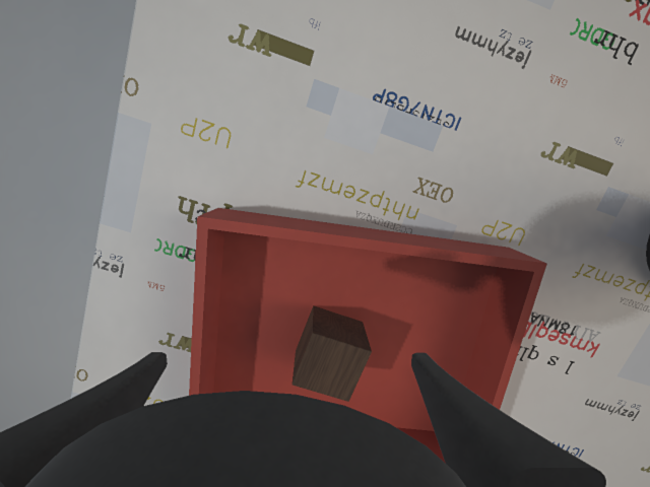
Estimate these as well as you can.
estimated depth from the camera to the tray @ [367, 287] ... 0.245 m
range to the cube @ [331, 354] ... 0.211 m
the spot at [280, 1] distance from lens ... 0.200 m
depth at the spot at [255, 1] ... 0.200 m
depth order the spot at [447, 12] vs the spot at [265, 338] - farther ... the spot at [265, 338]
